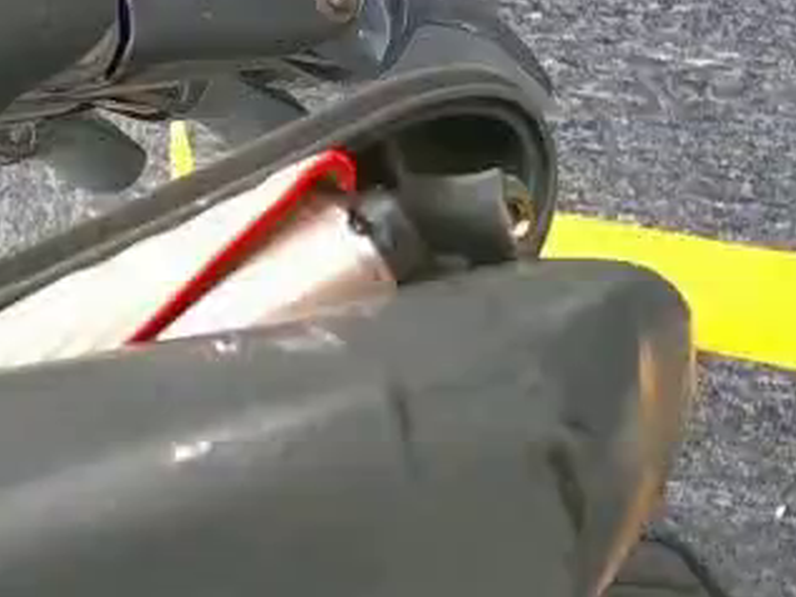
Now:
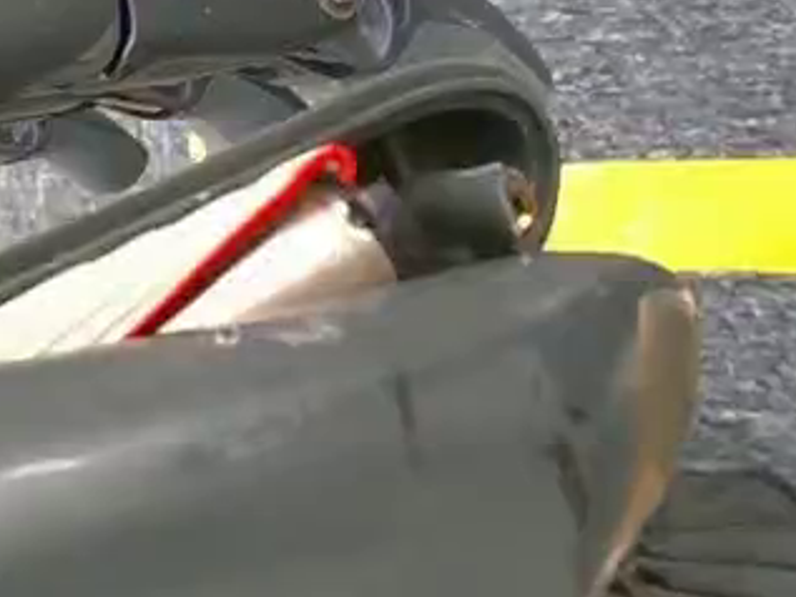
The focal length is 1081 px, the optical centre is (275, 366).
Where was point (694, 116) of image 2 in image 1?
[666, 188]
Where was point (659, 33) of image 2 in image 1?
[646, 100]
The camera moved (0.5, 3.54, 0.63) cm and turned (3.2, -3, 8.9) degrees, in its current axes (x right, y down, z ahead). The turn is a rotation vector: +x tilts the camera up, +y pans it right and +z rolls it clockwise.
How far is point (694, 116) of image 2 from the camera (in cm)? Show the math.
In image 1: (666, 188)
Lens distortion: small
Corrected for the turn = (666, 188) rotated by (-3.2, 3, -8.9) degrees = (699, 183)
Disparity in y = 183 - 116 = 67 px
Pixels from centre = 183 - 366 = -183 px
Depth = (focal length * move down - pixels from centre * move ahead) / disparity = (1081 * 3.54 - (-183) * 0.63) / 67 = (3826.74 - (-115.29)) / 67 = 3942.03 / 67 = 58.8 cm
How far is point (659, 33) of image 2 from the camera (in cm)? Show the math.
In image 1: (646, 100)
Lens distortion: small
Corrected for the turn = (646, 100) rotated by (-3.2, 3, -8.9) degrees = (663, 100)
Disparity in y = 100 - 33 = 67 px
Pixels from centre = 100 - 366 = -266 px
Depth = (focal length * move down - pixels from centre * move ahead) / disparity = (1081 * 3.54 - (-266) * 0.63) / 67 = (3826.74 - (-167.58)) / 67 = 3994.32 / 67 = 59.6 cm
